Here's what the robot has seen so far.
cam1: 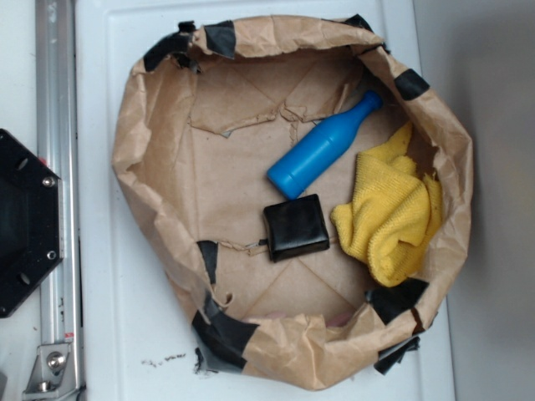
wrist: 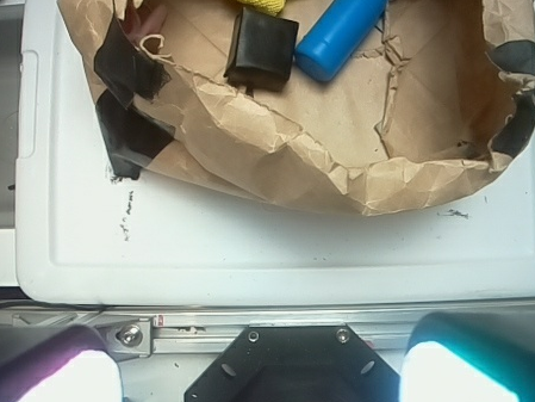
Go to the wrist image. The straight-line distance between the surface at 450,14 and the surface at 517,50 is 0.129m.
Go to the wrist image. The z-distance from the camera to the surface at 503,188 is 0.315m.
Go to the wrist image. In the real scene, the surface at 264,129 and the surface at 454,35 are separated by 0.210m, point to point.
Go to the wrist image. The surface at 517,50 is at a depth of 0.198m.
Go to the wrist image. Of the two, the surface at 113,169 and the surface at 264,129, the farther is the surface at 113,169.
